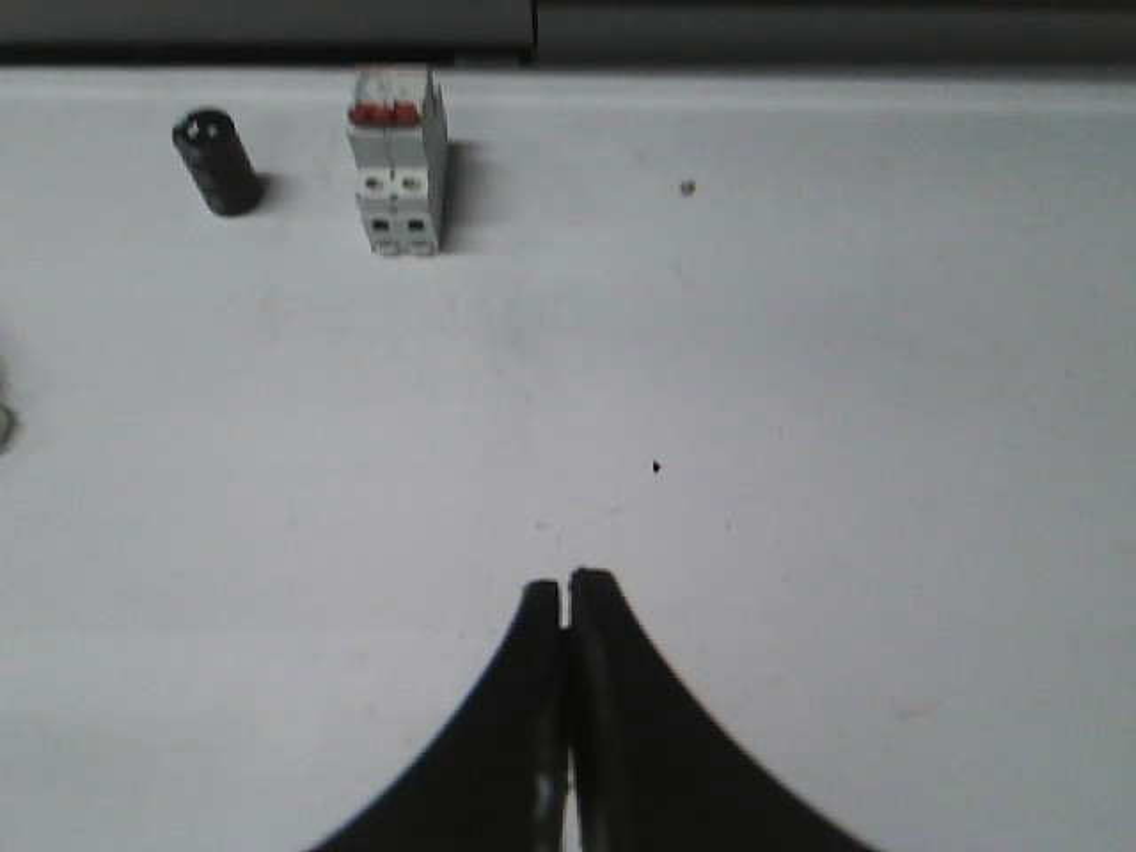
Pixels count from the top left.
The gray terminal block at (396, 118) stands 0.076 meters high.
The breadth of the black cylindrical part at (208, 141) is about 0.028 meters.
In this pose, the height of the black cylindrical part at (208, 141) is 0.050 meters.
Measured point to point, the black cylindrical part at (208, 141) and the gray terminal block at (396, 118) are 0.102 meters apart.
